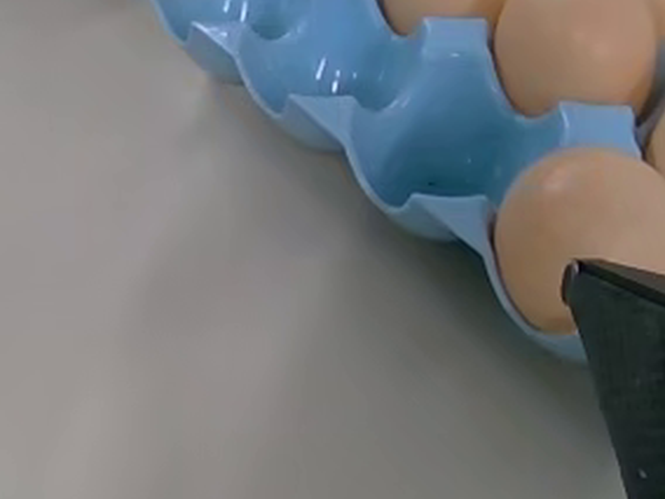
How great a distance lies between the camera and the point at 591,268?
0.354ft

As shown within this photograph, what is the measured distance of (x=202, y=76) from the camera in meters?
0.311

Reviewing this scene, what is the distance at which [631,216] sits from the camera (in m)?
0.218

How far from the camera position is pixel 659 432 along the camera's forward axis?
0.090 m

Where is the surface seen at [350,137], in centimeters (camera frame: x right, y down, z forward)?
(0.4, -3.0, 24.6)

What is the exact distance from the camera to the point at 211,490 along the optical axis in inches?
8.26

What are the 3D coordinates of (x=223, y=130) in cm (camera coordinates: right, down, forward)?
(-3.5, -3.8, 29.2)

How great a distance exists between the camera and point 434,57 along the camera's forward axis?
0.871ft

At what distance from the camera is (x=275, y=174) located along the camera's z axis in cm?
27.8

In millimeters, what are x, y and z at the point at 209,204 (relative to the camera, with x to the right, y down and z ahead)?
(-36, -13, 269)

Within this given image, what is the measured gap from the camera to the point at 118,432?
0.220 metres

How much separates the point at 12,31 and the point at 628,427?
292 millimetres

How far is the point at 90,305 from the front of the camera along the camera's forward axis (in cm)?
24.5
